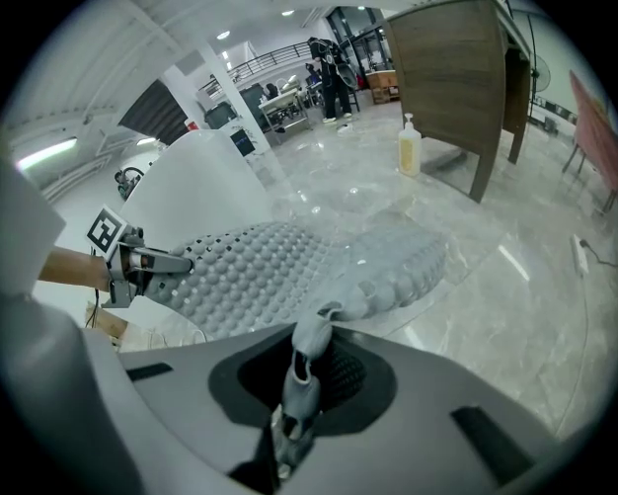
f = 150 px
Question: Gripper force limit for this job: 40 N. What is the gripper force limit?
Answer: The gripper force limit is 40 N.

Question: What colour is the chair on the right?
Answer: The chair on the right is pink.

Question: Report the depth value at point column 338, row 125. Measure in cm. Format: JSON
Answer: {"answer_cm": 189.7}

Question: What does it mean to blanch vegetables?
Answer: Boil briefly, then cool in ice water

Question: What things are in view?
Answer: A bumpy grey sheet, a gripper with a square marker, a pump bottle, a wooden desk, a pink chair and a shiny tiled floor are in view.

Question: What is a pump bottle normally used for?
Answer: Dispensing liquid such as soap

